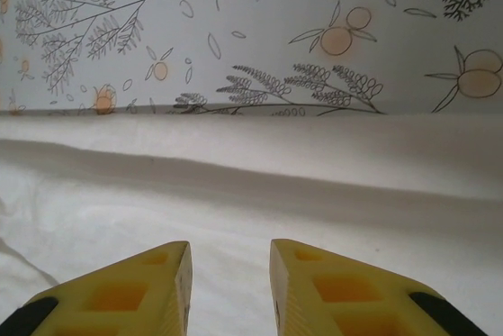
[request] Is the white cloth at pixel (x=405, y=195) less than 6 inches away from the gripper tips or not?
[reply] Yes
